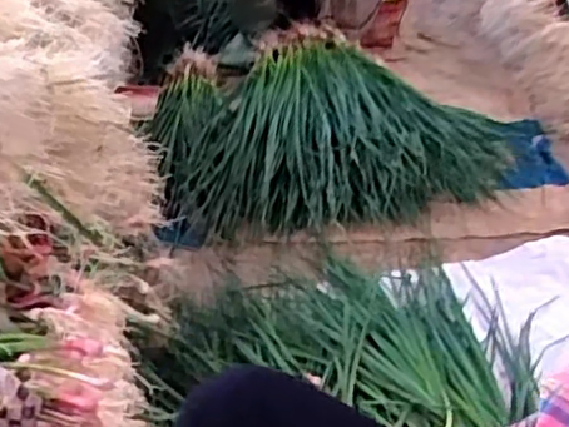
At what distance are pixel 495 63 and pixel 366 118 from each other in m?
0.573

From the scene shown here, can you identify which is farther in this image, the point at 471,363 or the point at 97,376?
the point at 471,363

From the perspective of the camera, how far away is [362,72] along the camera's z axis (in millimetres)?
1603

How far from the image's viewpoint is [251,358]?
41.58 inches

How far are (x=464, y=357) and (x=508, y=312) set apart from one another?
147 mm

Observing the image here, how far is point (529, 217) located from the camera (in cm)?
146.3

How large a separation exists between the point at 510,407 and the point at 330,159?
0.530 meters

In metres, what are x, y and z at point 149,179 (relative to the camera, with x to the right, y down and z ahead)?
(-0.171, -0.043, 0.986)

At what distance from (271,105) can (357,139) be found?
0.765ft

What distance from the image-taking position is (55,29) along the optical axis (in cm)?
84.6

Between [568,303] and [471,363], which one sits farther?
[568,303]

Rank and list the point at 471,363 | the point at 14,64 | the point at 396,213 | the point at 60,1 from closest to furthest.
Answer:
the point at 14,64
the point at 60,1
the point at 471,363
the point at 396,213

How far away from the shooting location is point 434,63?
1.924 meters

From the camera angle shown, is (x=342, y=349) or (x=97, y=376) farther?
(x=342, y=349)

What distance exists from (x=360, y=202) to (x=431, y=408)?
49.5 cm

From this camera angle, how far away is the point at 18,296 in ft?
2.440

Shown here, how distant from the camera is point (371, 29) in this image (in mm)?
1925

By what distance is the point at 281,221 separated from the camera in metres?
1.407

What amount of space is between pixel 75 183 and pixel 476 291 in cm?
77.4

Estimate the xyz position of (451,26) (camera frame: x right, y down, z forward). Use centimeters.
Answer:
(42.8, -47.8, 202.1)

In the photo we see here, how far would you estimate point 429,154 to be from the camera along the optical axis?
145.6 centimetres

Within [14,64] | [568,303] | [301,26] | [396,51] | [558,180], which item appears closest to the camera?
[14,64]

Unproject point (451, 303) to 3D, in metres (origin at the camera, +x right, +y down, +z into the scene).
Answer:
(0.272, 0.147, 1.284)
